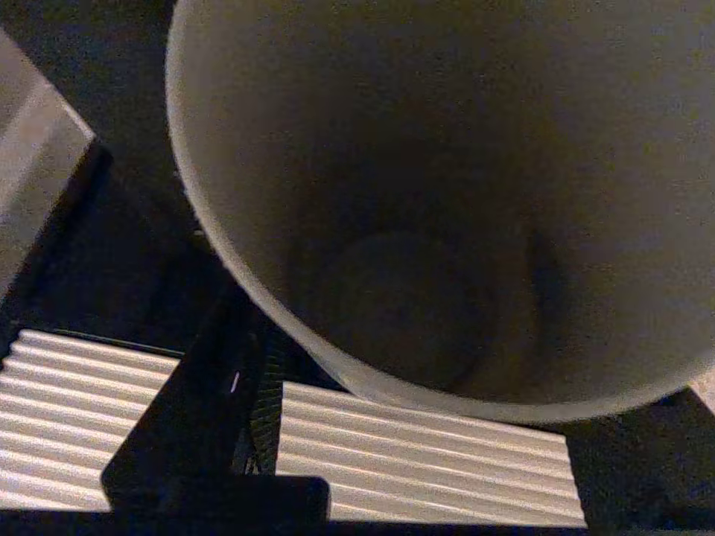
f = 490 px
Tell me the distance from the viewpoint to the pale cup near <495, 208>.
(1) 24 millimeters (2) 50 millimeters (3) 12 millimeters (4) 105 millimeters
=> (4) 105 millimeters
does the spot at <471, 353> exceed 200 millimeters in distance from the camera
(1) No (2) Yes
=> (1) No
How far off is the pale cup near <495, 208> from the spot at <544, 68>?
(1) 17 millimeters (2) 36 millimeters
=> (2) 36 millimeters
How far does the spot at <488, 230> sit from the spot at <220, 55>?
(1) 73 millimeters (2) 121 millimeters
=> (1) 73 millimeters
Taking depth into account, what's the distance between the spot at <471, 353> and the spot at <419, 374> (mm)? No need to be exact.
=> 14 millimeters
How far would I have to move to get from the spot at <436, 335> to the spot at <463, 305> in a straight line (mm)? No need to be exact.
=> 11 millimeters
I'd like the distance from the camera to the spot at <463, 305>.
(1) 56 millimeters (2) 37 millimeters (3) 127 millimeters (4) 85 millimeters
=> (3) 127 millimeters
